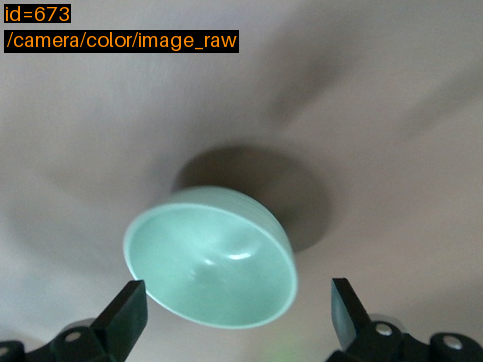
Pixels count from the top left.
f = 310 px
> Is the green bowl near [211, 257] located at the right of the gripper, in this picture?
No
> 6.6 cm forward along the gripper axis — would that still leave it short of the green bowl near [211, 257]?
Yes
